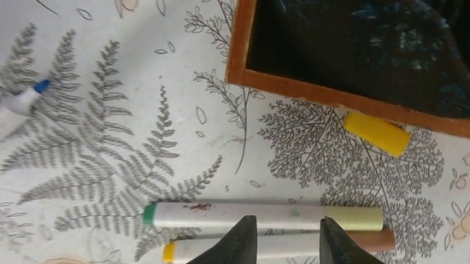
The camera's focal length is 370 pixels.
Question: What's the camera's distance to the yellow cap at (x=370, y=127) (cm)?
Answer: roughly 17.4 centimetres

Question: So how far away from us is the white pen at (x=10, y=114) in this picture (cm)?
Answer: roughly 16.9 centimetres

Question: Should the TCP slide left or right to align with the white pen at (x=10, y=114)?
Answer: left

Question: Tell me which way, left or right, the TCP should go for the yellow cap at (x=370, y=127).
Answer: right

